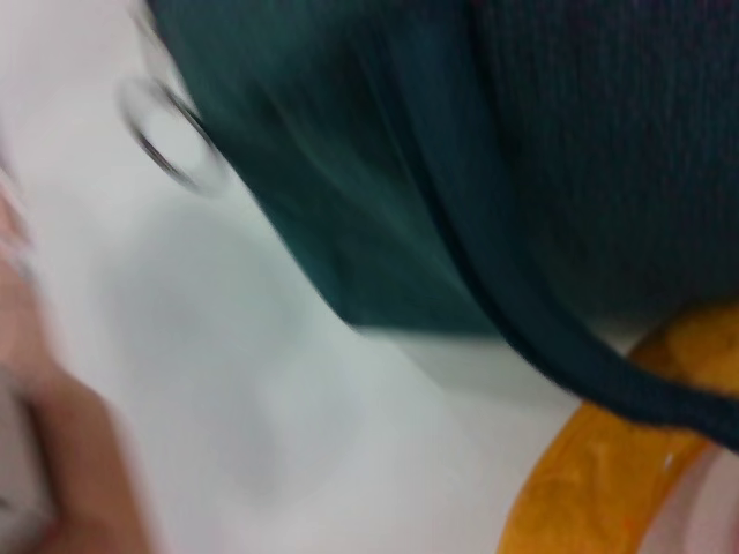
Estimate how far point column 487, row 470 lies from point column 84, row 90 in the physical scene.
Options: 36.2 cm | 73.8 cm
36.2 cm
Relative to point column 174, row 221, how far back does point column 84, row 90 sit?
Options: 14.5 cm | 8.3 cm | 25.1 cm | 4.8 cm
8.3 cm
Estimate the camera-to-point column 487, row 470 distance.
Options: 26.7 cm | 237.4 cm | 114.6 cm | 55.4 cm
26.7 cm
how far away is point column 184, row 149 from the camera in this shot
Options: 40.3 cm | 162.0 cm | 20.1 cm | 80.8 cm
40.3 cm
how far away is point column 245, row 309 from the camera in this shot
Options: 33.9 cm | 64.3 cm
33.9 cm
